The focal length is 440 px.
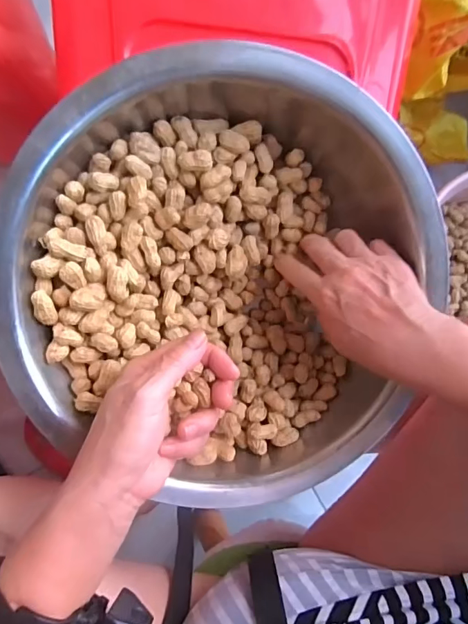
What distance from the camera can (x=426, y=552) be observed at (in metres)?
0.395

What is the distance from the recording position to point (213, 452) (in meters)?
0.369

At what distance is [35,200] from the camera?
1.026 ft

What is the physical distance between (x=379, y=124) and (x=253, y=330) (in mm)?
204

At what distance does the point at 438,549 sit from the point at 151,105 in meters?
0.453

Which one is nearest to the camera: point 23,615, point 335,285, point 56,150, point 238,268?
point 23,615

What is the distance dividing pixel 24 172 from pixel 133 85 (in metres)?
0.095

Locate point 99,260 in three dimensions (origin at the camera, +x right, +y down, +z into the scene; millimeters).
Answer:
(-107, -41, 347)

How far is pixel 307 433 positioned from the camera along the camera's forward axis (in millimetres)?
401

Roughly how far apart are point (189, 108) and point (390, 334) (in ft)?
0.803

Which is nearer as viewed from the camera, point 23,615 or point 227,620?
point 23,615

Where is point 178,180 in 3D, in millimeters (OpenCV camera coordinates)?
(-47, -110, 366)

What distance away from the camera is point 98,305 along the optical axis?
34.0 cm

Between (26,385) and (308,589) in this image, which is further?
(308,589)

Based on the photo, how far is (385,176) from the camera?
34.1cm

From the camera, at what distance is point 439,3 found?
0.506 m

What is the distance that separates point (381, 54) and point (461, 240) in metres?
0.423

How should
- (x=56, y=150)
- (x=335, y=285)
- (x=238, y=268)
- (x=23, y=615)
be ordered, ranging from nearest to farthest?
(x=23, y=615) < (x=56, y=150) < (x=335, y=285) < (x=238, y=268)

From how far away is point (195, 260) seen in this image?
37.4 centimetres

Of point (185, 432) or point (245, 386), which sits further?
point (245, 386)

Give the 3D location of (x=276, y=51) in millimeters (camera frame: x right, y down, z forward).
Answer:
(29, -180, 305)

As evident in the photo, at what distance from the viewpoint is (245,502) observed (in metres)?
0.355

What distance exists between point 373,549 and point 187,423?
27.1cm
